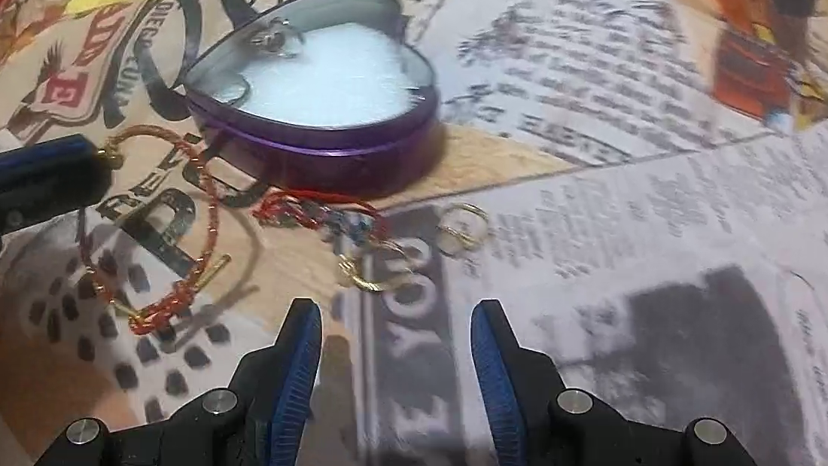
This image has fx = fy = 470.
Question: In this image, is the purple tin narrower than 190 millimeters? Reply YES or NO.
Answer: YES

